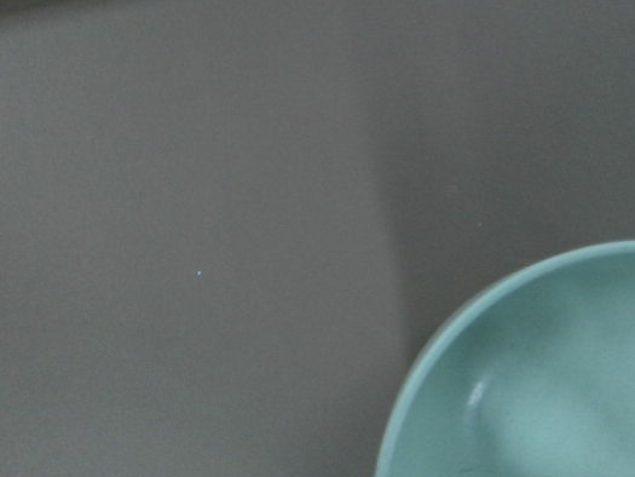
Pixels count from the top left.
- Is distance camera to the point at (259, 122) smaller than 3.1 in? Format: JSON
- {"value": false}
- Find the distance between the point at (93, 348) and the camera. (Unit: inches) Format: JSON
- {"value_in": 8}
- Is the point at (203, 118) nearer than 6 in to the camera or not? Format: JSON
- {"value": false}
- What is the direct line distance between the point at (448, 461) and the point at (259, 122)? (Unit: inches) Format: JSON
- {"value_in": 5}
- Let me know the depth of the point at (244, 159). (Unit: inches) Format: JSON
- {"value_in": 8}
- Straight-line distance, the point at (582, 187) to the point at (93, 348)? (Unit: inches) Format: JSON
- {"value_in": 7}
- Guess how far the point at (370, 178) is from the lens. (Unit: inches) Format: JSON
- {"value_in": 8}
